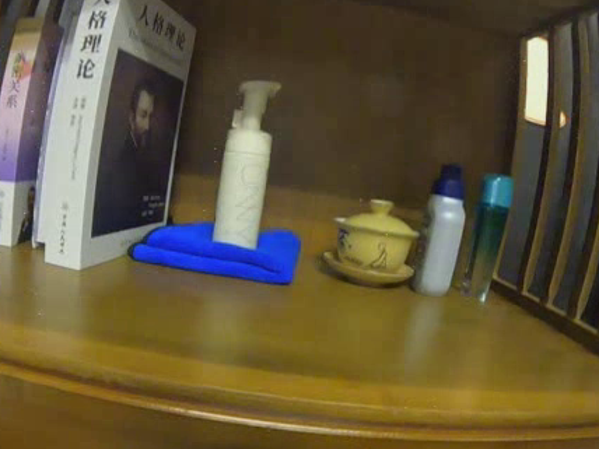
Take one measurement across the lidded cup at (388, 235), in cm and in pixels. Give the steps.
True size: about 7.4 cm
Opposite edges: (337, 235), (419, 235)
Apparent size = 419 - 337 = 82 px
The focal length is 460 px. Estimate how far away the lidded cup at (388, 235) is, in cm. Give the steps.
Distance from the camera = focal length * true size / apparent size = 460 * 7.4 / 82 = 41.5 cm
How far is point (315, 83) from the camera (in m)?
0.47
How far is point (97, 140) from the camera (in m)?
0.31
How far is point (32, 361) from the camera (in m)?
0.19
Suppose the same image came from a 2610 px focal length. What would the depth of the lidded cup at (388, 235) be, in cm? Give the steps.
Distance from the camera = focal length * true size / apparent size = 2610 * 7.4 / 82 = 235.5 cm
